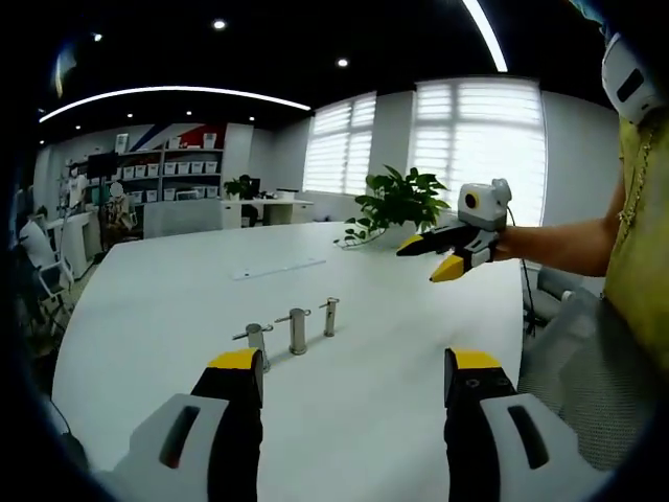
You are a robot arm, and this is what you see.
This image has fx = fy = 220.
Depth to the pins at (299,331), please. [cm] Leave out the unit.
27
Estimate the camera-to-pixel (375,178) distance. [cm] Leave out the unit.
93
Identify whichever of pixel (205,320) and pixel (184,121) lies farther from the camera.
pixel (184,121)
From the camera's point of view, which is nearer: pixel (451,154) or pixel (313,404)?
pixel (313,404)
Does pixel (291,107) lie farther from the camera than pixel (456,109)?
Yep
